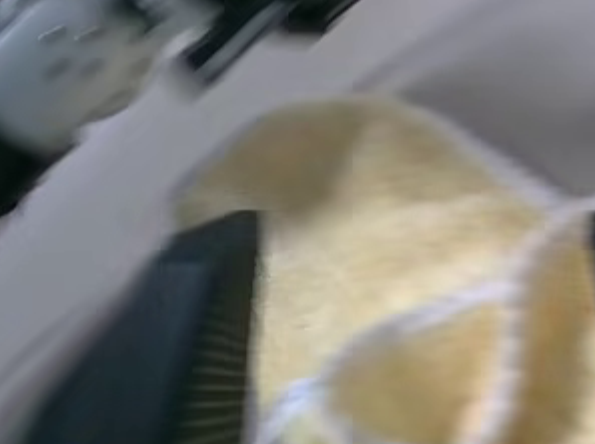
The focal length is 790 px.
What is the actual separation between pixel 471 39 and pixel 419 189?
8.6cm

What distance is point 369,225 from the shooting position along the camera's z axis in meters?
0.265

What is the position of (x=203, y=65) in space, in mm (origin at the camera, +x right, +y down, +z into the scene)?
(-28, -47, 235)

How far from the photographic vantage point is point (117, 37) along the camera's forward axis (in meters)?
0.276

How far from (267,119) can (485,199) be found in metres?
0.115

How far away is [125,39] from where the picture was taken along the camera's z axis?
277mm

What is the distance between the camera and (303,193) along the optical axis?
29.5 centimetres

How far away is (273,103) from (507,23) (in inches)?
4.50

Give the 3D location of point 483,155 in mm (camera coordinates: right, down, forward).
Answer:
(64, -23, 265)

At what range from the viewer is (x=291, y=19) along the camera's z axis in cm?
22.3

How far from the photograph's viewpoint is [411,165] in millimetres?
274

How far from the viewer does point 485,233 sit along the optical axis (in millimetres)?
237

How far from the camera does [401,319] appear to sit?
8.86 inches

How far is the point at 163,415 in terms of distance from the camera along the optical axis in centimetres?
6.6

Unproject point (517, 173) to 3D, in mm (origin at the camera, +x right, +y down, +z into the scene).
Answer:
(71, -16, 251)
